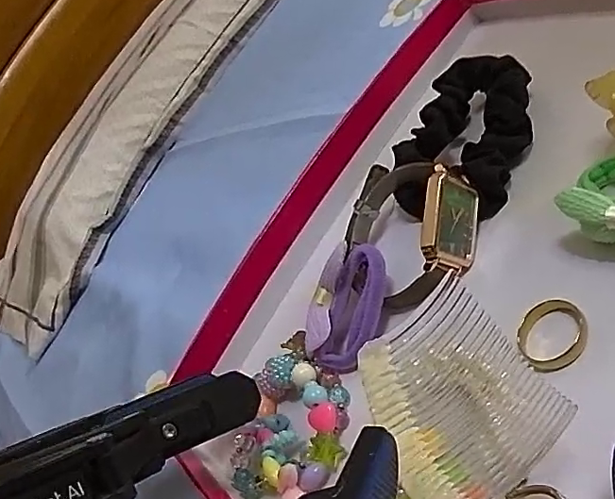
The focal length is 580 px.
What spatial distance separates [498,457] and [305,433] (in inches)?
3.81

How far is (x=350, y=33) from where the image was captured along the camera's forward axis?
1.374ft

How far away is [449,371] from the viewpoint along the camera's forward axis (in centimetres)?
17.1

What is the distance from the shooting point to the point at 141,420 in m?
0.17

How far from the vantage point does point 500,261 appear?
0.655 ft

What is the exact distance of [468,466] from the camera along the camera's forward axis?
0.14 meters

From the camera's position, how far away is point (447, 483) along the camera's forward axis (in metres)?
0.14

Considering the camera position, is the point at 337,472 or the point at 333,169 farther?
the point at 333,169

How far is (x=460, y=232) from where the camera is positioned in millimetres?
207

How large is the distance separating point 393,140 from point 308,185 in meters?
0.05

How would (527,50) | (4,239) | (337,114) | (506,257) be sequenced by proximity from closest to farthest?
(506,257)
(527,50)
(337,114)
(4,239)

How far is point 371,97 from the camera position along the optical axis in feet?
0.95

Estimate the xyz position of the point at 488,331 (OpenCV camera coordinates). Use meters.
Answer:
(0.057, 0.026, 0.176)

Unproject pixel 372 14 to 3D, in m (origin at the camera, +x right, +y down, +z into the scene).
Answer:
(0.039, -0.176, 0.411)

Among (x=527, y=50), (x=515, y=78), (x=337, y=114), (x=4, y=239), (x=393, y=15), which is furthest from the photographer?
(x=4, y=239)

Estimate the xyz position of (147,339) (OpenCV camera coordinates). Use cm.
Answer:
(-10.6, 5.4, 36.5)

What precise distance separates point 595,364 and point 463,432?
0.04 m

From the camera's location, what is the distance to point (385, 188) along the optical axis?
0.24 meters

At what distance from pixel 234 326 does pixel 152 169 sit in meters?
0.35

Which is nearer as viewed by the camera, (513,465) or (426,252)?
(513,465)

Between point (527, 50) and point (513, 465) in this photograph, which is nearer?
point (513, 465)

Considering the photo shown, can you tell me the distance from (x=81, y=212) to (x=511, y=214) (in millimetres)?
470
